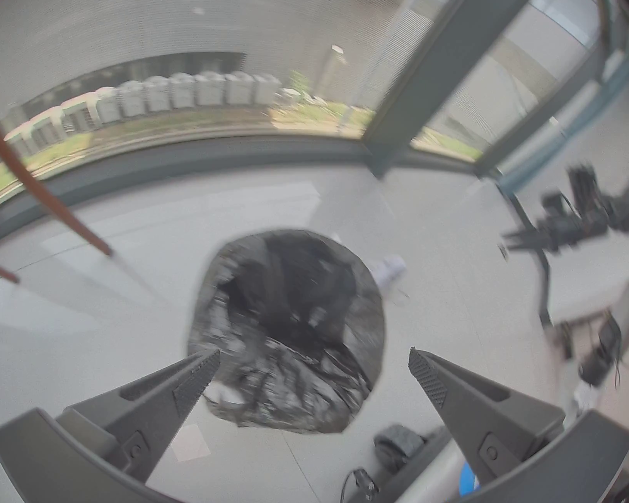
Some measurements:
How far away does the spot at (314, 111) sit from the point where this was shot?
It's about 56 centimeters away.
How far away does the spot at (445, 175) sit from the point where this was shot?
It's about 115 centimeters away.
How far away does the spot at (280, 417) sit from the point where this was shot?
It's about 16 centimeters away.
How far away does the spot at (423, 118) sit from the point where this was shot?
It's about 53 centimeters away.
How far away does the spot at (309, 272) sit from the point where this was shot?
It's about 27 centimeters away.
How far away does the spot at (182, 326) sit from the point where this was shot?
It's about 35 centimeters away.
